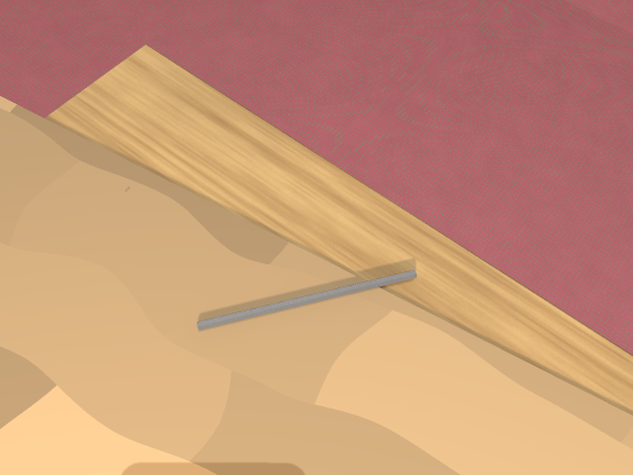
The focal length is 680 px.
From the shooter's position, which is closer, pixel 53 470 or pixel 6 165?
pixel 53 470

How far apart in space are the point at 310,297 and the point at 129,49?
149.0cm

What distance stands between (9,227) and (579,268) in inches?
49.74

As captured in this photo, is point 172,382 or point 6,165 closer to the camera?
point 172,382

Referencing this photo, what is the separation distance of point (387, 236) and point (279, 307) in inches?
2.19

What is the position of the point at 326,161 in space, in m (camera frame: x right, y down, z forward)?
(0.004, -0.033, 0.294)

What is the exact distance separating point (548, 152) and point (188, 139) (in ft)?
4.42

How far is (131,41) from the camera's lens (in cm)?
161.5

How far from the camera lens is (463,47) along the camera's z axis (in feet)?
5.49

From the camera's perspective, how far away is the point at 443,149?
1.50m

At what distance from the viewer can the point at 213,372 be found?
0.781 feet

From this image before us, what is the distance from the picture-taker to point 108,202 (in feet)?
0.90

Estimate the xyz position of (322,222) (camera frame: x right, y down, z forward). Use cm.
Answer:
(0.2, -0.6, 27.7)

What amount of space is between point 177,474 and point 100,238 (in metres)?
0.10

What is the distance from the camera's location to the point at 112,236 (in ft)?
0.87

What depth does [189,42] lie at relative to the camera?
162.5 centimetres

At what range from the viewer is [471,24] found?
5.646 ft

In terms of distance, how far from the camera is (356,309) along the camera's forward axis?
255mm

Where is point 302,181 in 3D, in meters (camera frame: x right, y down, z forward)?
(-0.006, -0.024, 0.287)

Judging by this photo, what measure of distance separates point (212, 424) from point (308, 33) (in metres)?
1.54
